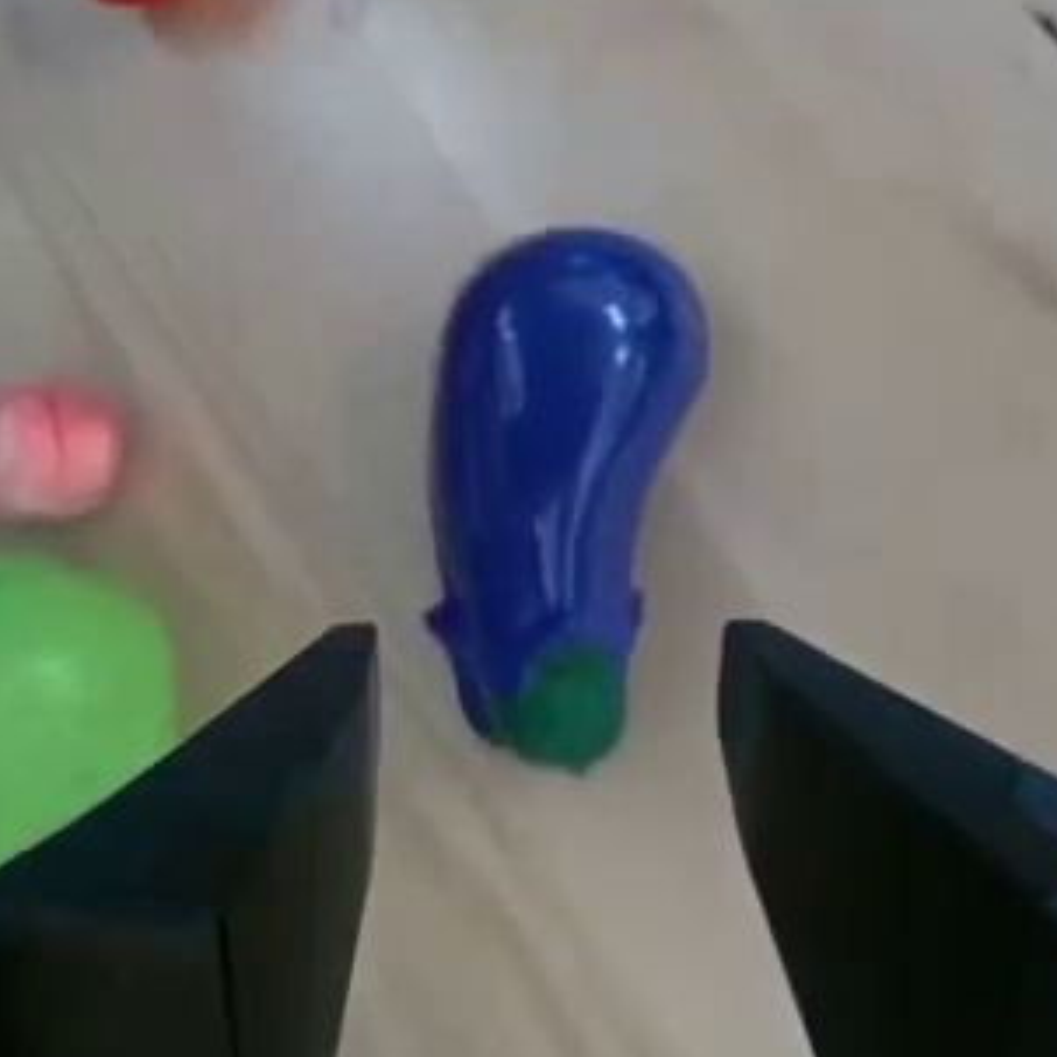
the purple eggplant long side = 7 cm
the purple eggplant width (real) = 3 cm
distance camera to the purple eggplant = 15 cm
